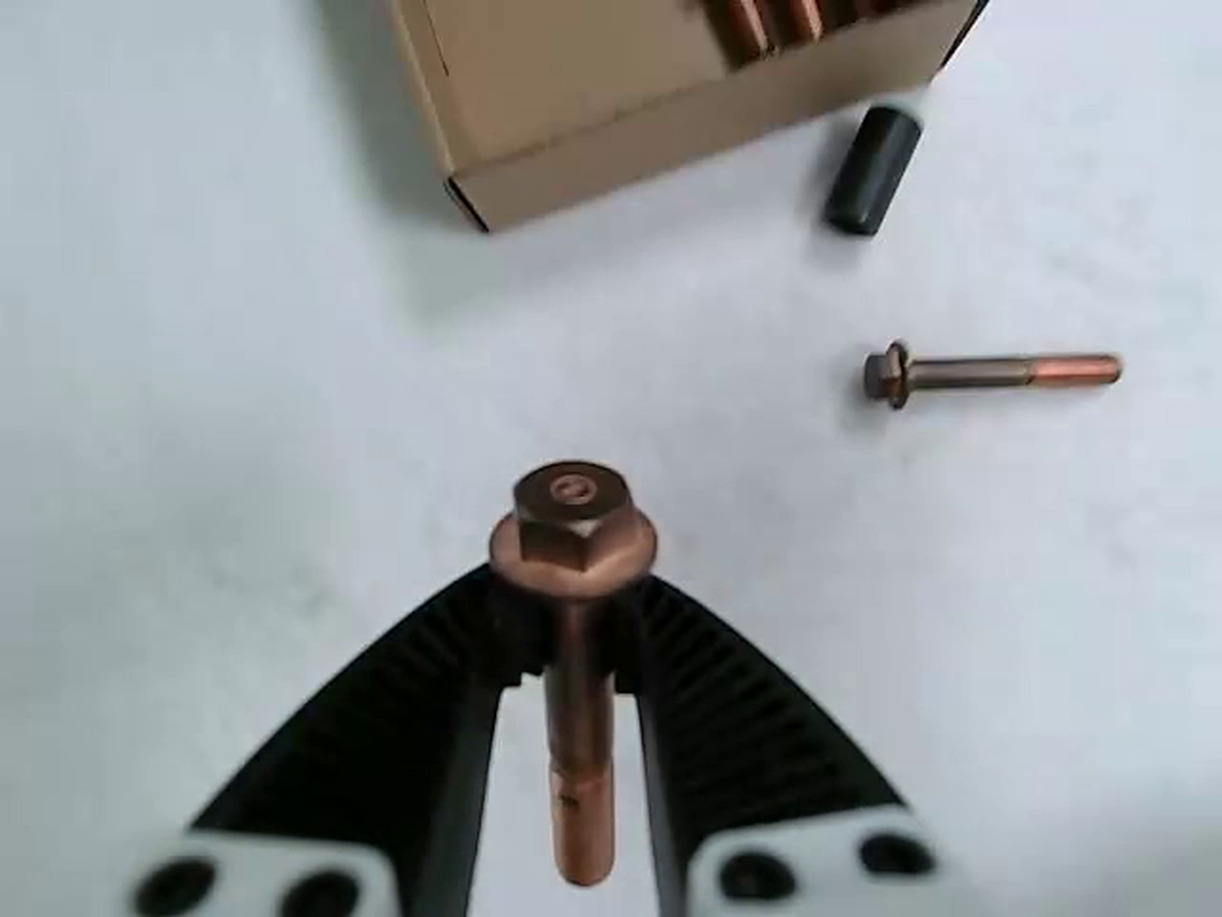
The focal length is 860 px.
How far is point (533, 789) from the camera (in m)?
0.269
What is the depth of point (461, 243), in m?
0.273
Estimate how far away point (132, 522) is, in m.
0.281
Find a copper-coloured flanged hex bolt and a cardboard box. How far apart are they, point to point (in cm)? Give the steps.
Copper-coloured flanged hex bolt: pixel (892, 373), depth ~ 25.3 cm
Cardboard box: pixel (558, 104), depth ~ 26.8 cm
Gap in the image plane ~ 13.0 cm
Depth gap = 26.8 - 25.3 = 1.5 cm
Total distance = sqrt(gap in the image plane**2 + depth gap**2) = sqrt(13.0**2 + 1.5**2) = 13.1 cm
